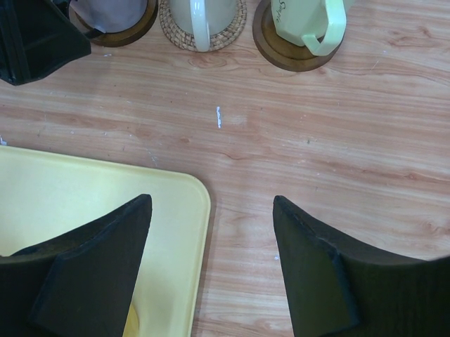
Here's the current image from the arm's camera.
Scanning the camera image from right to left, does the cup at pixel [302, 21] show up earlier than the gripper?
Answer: Yes.
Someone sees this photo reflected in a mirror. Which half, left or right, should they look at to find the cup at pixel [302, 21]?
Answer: Left.
